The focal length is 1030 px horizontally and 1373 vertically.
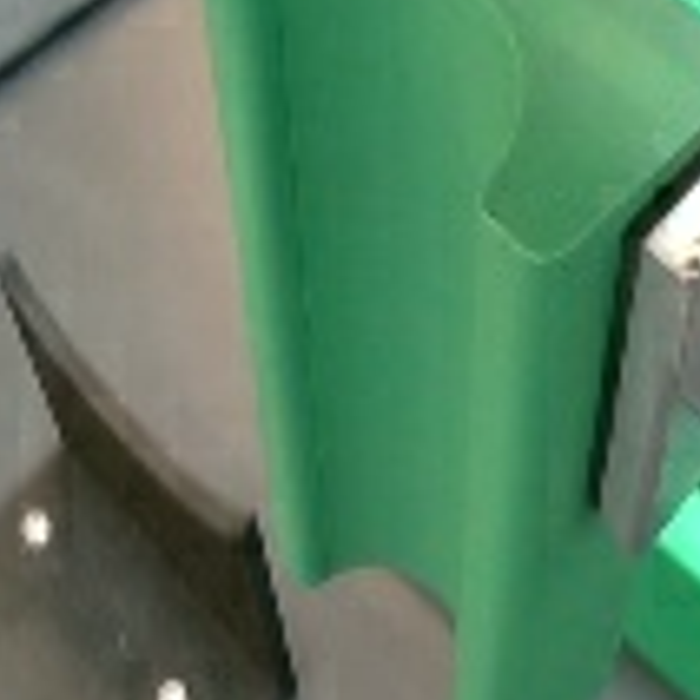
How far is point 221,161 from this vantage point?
468mm

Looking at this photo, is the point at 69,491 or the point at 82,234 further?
the point at 82,234

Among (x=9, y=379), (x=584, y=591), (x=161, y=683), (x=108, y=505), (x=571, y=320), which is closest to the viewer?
(x=571, y=320)

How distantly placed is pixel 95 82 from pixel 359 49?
392 millimetres

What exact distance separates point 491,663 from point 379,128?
5.8 centimetres

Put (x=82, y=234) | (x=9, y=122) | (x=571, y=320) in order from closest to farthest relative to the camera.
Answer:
(x=571, y=320) < (x=82, y=234) < (x=9, y=122)

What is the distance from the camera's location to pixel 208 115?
19.08 inches

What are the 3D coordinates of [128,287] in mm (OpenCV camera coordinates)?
(-90, -18, 433)

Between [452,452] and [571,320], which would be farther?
[452,452]

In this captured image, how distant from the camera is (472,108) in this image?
5.18 inches

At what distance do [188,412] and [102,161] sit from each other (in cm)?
12.3

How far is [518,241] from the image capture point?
0.334 feet

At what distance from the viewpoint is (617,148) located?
109 millimetres

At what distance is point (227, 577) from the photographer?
0.301 m

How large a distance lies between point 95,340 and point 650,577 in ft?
0.763

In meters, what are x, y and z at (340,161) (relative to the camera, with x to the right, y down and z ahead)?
(-0.001, -0.019, 0.148)

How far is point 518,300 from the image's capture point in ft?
0.343

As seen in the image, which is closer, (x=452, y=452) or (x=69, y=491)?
(x=452, y=452)

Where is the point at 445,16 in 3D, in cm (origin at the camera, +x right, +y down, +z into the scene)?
(1.2, -3.0, 13.0)

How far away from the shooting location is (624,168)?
0.107 m

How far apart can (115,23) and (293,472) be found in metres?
0.388

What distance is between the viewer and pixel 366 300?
15.9 cm

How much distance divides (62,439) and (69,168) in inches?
5.11
